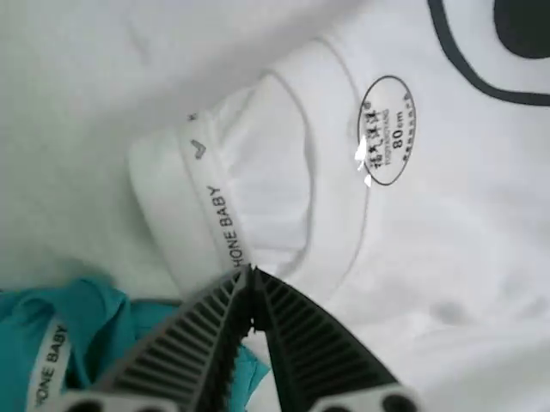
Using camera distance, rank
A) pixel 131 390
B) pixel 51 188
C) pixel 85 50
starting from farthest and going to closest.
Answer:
1. pixel 51 188
2. pixel 85 50
3. pixel 131 390

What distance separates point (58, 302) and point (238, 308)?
6.6cm

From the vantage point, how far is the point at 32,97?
13.7 cm

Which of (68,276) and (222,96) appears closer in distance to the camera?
(222,96)

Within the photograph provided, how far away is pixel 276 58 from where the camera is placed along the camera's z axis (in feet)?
0.44

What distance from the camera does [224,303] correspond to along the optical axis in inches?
4.79

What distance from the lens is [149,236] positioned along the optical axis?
0.523ft

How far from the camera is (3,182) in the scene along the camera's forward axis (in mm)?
150

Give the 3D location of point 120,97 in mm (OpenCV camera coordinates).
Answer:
(-55, -38, 136)

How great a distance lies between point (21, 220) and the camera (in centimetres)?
15.6

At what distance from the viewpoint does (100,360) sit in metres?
0.14

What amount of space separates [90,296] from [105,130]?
6.2 centimetres

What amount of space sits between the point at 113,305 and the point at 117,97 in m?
0.08

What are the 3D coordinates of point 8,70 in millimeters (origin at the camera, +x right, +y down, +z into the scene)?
(-92, -47, 133)

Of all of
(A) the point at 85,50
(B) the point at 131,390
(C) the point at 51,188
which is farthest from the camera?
(C) the point at 51,188

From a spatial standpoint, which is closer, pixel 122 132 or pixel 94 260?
pixel 122 132

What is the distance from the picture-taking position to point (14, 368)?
0.431 ft

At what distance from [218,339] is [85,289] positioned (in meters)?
0.07

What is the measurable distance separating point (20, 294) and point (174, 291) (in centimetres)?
5.8

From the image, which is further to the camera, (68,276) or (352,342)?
(68,276)

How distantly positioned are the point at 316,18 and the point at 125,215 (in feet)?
0.34

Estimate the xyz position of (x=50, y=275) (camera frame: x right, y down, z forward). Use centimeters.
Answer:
(-9.7, 3.0, 16.7)

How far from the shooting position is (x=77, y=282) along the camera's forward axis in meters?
0.15
